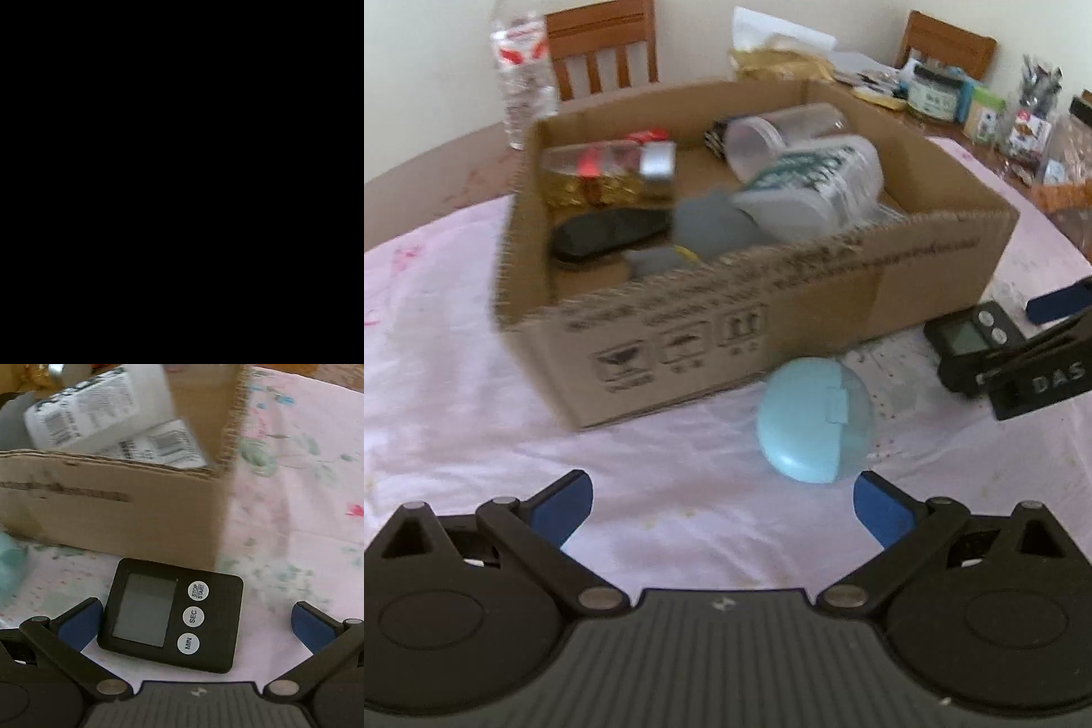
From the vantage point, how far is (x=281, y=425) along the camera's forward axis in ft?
0.722

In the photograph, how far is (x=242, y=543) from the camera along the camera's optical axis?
0.168 m

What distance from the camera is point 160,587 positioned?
0.487ft

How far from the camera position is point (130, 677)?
0.134m

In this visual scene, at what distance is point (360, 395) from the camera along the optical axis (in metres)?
0.252

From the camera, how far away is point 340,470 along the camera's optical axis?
0.196 metres

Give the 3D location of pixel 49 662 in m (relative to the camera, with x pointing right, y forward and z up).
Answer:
(-0.036, 0.068, -0.031)

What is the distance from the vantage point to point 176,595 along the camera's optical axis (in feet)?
0.480

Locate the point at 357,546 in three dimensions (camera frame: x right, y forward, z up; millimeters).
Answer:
(113, 164, -1)

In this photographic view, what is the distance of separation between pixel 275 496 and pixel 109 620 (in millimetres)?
129

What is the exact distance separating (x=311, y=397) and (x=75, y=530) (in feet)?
0.829

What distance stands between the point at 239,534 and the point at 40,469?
116 millimetres

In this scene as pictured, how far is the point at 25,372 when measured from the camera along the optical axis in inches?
8.86

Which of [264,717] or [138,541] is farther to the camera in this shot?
[138,541]

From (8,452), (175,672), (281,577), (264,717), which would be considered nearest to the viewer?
(264,717)

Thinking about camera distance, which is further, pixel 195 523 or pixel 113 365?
pixel 113 365

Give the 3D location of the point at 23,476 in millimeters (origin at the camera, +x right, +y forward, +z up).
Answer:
(-68, 109, 29)

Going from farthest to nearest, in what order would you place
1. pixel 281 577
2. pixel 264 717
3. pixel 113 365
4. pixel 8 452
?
1. pixel 113 365
2. pixel 281 577
3. pixel 8 452
4. pixel 264 717

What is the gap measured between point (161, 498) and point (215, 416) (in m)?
0.135

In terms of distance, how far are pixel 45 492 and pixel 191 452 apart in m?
0.089

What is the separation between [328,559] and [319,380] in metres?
0.238

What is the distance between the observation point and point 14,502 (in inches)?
5.13

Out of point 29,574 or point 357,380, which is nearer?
point 29,574
